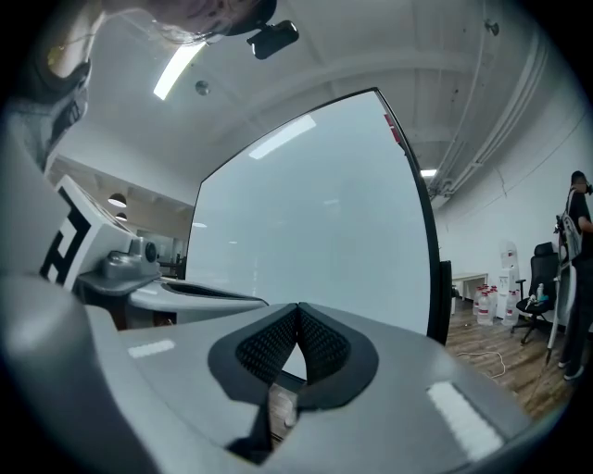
**Question:** Which would the camera see as farther away: the whiteboard at pixel (315, 222) or the spot at pixel (230, 118)?
**Answer:** The spot at pixel (230, 118).

**Question:** I need to know: is the spot at pixel (189, 173) nearer the camera than the spot at pixel (263, 226) is? (Y/N)
**Answer:** N.

**Question:** Say the depth of the spot at pixel (185, 192). Roughly is fine.
**Answer:** 2188 mm.

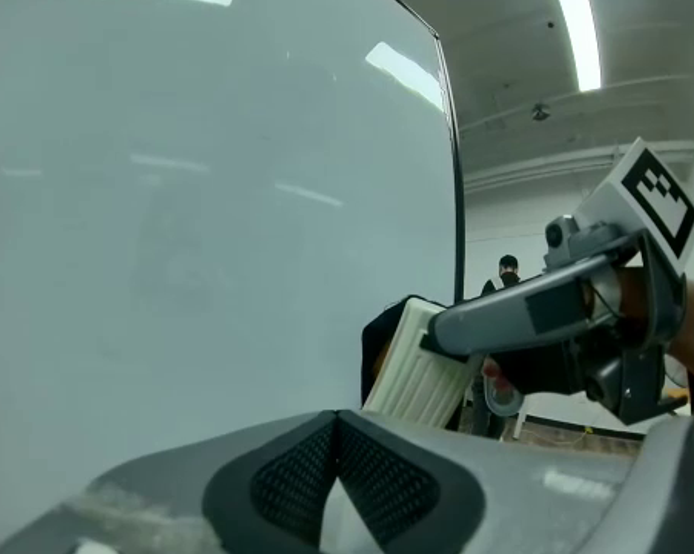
**Question:** Which would the camera see as farther away: the eraser at pixel (423, 358) or the spot at pixel (496, 137)?
**Answer:** The spot at pixel (496, 137).

**Question:** Say the depth of the spot at pixel (132, 333). Roughly is fine.
**Answer:** 99 mm.

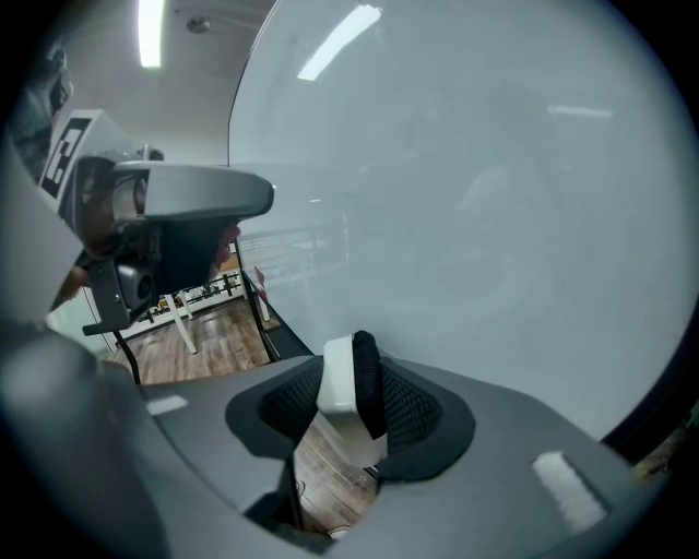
**Question:** Which would the camera see as farther away: the eraser at pixel (339, 376) or the spot at pixel (487, 219)?
**Answer:** The eraser at pixel (339, 376).

**Question:** Say the depth of the spot at pixel (416, 393). Roughly is fine.
**Answer:** 66 mm.

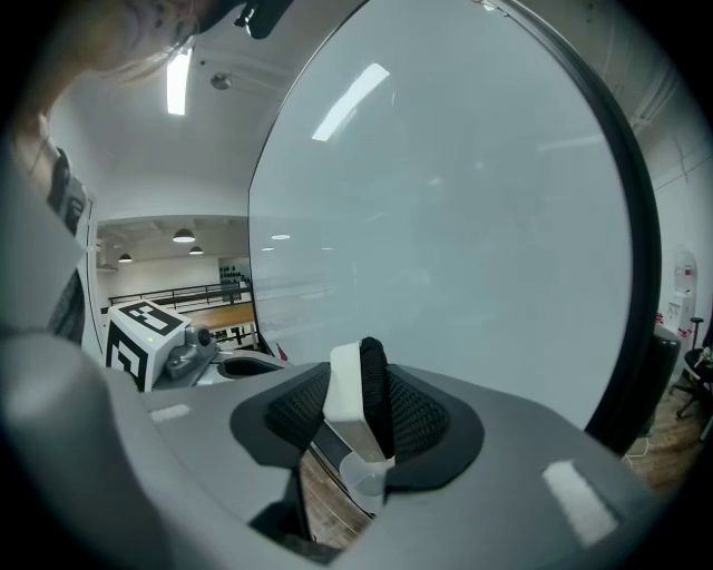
**Question:** Which would the camera see as farther away: the spot at pixel (386, 316) or the eraser at pixel (359, 406)?
**Answer:** The spot at pixel (386, 316).

**Question:** Say the depth of the spot at pixel (377, 156). Roughly is fine.
**Answer:** 151 mm.

